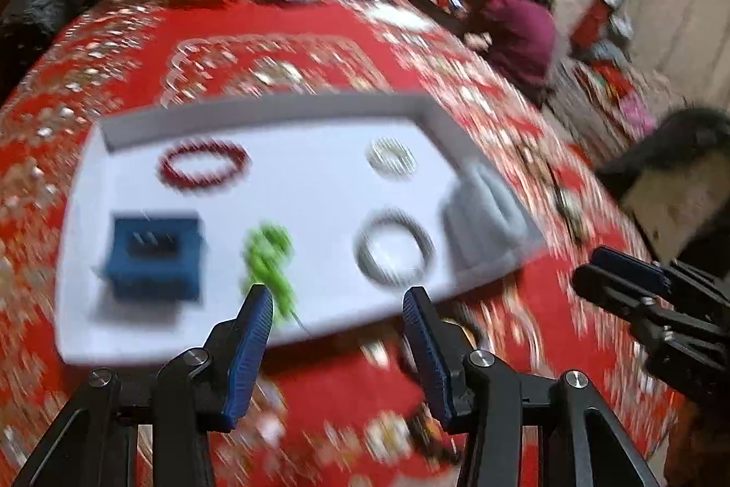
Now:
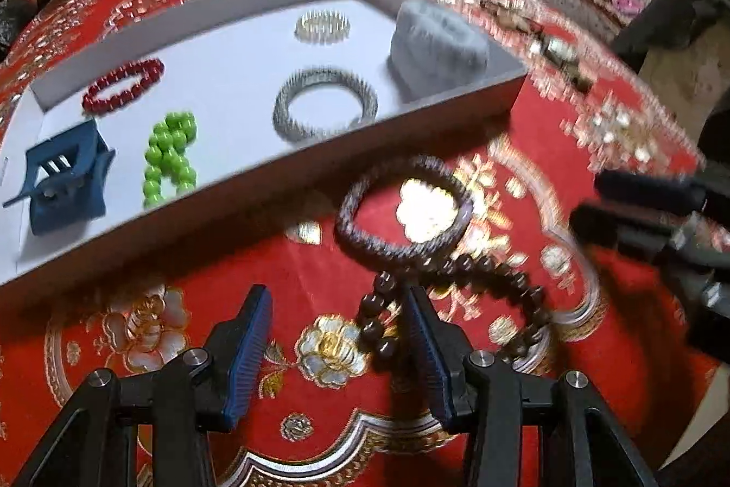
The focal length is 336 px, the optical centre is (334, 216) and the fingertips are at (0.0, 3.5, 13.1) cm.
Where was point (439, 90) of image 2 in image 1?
[483, 260]
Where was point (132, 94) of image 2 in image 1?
[219, 181]
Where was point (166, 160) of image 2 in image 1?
[274, 280]
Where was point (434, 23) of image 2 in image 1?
[491, 198]
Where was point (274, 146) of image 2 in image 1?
[358, 282]
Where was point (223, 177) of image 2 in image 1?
[327, 315]
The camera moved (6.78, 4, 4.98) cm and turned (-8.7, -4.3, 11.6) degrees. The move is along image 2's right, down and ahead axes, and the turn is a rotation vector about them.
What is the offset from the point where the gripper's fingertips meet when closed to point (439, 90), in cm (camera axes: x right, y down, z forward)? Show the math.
Same point in image 1: (483, 260)
Lens distortion: too large to triangulate
Depth: about 16.5 cm
Right of the camera: about 5.6 cm
Down from the camera: about -6.8 cm
Offset = (right, down, depth) - fingertips = (5.6, -6.8, 16.5) - (0.0, 3.5, 13.1) = (5.6, -10.3, 3.4) cm
Is that point where the fingertips would close? no
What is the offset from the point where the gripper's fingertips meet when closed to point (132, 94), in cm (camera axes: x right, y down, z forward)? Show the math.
Same point in image 1: (219, 181)
Lens distortion: too large to triangulate
Depth: about 19.8 cm
Right of the camera: about -14.6 cm
Down from the camera: about -8.8 cm
Offset = (right, down, depth) - fingertips = (-14.6, -8.8, 19.8) - (0.0, 3.5, 13.1) = (-14.6, -12.3, 6.7) cm
Is that point where the fingertips would close? no
